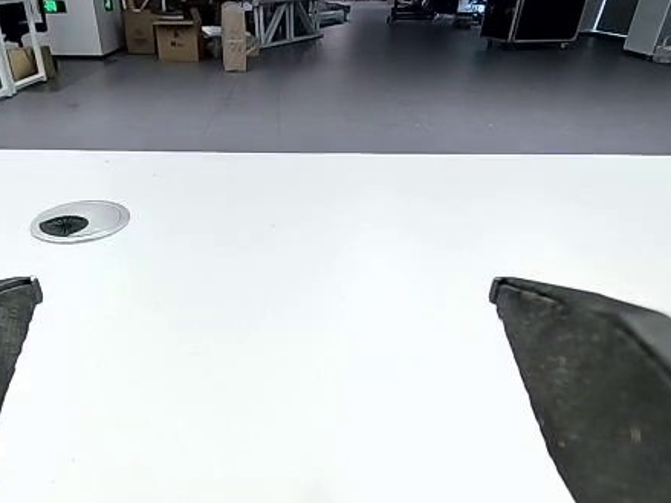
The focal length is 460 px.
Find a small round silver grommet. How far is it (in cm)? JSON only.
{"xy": [80, 223], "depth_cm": 38.5}
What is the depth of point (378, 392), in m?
0.237
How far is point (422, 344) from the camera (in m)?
0.266
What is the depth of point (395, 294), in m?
0.307
